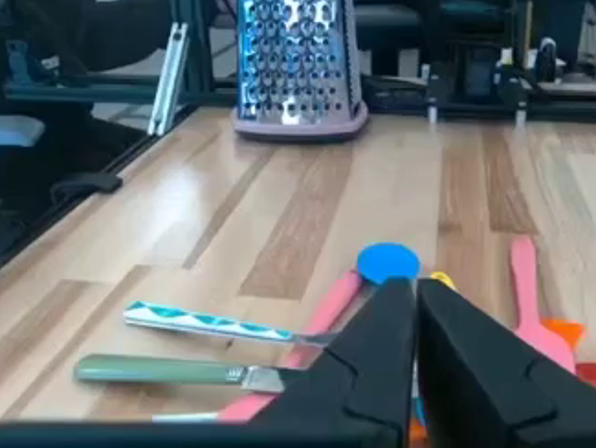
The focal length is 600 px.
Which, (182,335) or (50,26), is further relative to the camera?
(50,26)

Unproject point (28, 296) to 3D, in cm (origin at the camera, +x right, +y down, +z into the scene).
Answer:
(-18.3, 4.9, 43.2)

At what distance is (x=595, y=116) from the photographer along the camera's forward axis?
699mm

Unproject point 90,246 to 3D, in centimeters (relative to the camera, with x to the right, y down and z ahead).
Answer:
(-16.1, 1.8, 49.0)

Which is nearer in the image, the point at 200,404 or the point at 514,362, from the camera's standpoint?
the point at 514,362

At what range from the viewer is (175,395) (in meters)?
0.337

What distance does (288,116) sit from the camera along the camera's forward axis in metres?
0.676

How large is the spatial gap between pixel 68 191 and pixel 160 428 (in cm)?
58.0

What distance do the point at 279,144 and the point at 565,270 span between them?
35.4 centimetres

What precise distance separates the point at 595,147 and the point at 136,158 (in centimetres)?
49.6

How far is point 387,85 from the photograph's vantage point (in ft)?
2.580

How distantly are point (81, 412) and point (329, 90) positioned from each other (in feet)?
1.450

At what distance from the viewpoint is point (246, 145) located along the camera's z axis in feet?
2.195

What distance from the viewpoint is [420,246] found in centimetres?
46.2

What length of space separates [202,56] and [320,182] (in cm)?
31.9

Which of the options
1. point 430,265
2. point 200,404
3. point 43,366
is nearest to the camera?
point 200,404

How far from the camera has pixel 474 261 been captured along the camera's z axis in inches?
17.26

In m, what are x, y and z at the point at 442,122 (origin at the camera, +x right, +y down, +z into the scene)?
(0.178, -0.125, 0.712)

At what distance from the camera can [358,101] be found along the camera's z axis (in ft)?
2.258

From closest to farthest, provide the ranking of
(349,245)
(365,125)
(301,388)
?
1. (301,388)
2. (349,245)
3. (365,125)

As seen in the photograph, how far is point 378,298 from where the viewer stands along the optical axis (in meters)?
0.095

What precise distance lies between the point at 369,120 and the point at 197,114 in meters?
0.221

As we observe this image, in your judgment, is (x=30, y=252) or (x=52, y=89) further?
(x=52, y=89)
